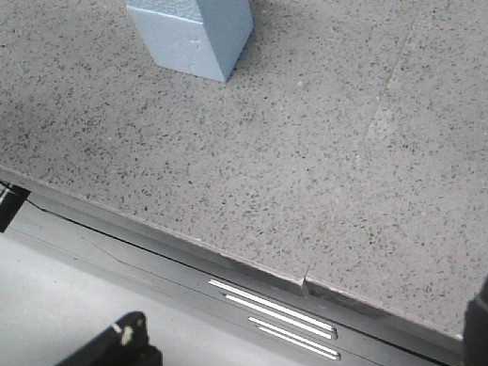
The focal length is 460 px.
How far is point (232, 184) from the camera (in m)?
0.32
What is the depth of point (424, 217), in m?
0.30
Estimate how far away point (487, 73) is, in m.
0.34
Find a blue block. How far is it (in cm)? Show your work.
Pixel: (191, 37)
Opposite edges: (144, 40), (245, 40)
Size in pixels = 245 - 144 = 101 px
Physical size ≈ 7.5 cm
Distance = focal length * physical size / size in pixels = 460 * 7.5 / 101 = 34.2 cm
